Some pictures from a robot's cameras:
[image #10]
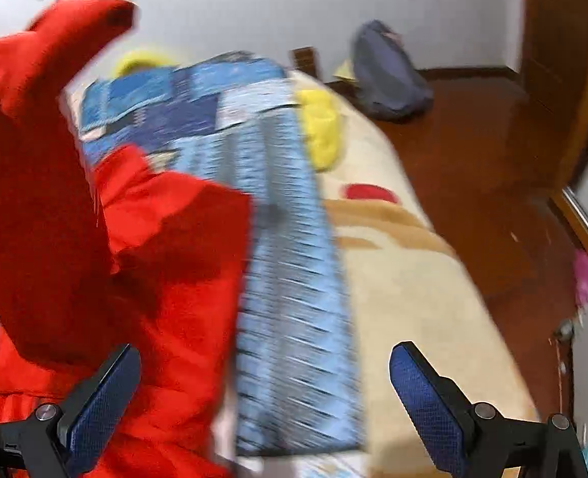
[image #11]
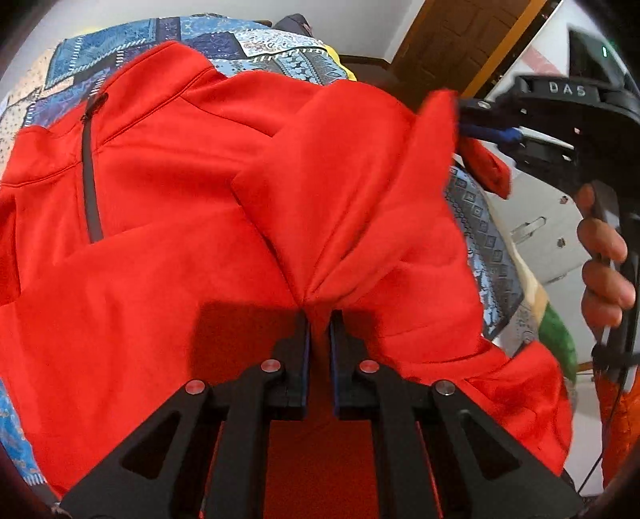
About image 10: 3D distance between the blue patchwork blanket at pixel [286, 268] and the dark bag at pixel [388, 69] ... 130.9cm
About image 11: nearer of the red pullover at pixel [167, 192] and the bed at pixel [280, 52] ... The red pullover
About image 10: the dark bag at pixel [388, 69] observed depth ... 120.1cm
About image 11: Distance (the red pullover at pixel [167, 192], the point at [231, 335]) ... 9.4cm
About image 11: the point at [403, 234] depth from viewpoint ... 11.1cm
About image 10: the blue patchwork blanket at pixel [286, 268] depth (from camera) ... 23.9cm
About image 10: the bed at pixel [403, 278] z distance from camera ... 23.7cm
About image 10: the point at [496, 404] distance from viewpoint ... 18.4cm
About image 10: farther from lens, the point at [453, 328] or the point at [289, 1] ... The point at [289, 1]
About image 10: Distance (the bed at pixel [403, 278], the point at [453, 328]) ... 5.9cm
